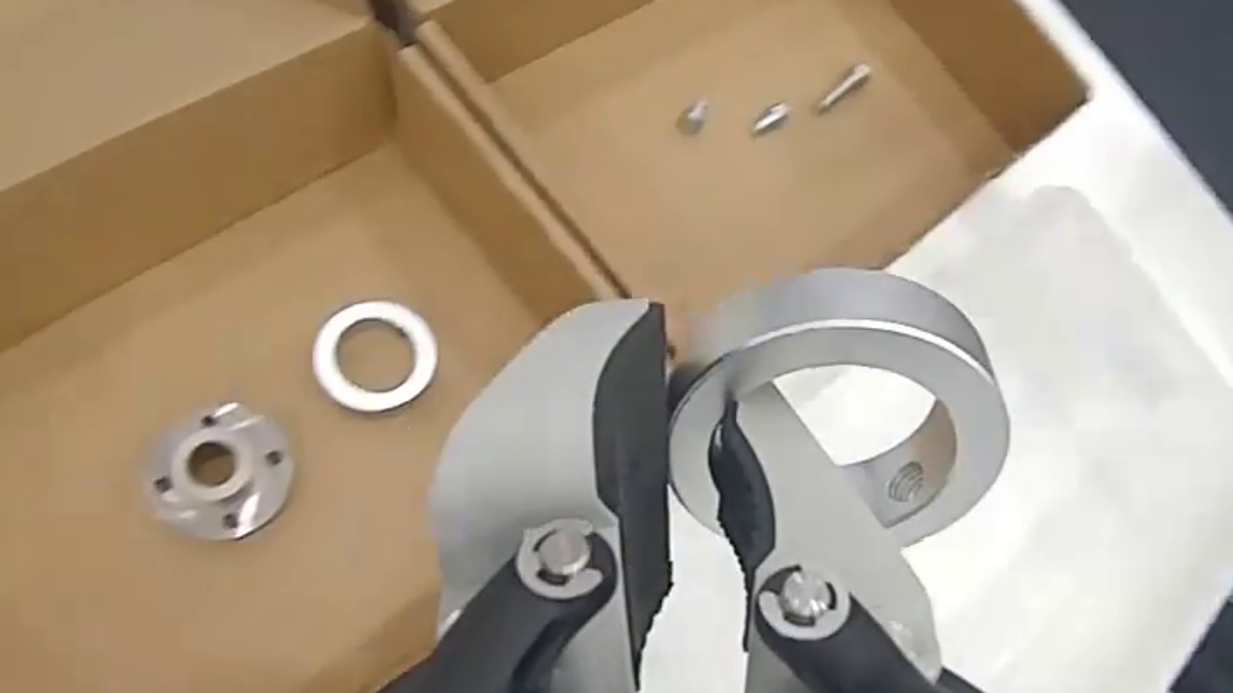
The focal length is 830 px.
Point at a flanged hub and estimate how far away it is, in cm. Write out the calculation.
Position in the image: (216, 485)
Opposite edges: (193, 419), (250, 534)
Apparent size = √((250 - 193)² + (534 - 419)²) = 128 px
Physical size ≈ 5.1 cm
Distance = focal length × physical size / apparent size = 830 × 5.1 / 128 = 33.1 cm
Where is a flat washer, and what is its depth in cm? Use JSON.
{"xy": [377, 355], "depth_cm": 37.5}
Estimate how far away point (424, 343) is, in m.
0.371
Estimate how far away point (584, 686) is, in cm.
8.6
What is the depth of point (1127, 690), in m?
0.454
